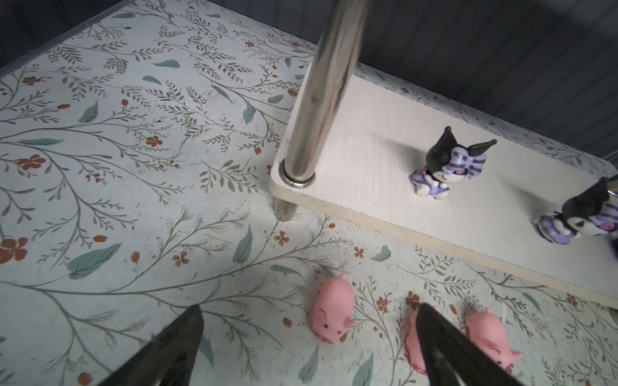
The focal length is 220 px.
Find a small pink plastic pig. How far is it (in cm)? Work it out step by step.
Position in the image: (333, 307)
Opposite edges: (312, 311), (353, 307)
Size in the image = sqrt((353 - 312)^2 + (311 - 307)^2) = 41 px
Physical size ≈ 3.3 cm
Distance = focal length * physical size / size in the image = 220 * 3.3 / 41 = 17.7 cm
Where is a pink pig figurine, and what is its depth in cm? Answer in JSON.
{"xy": [413, 350], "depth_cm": 18.4}
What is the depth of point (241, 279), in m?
0.186
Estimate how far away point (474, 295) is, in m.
0.242
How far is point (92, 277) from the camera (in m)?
0.160
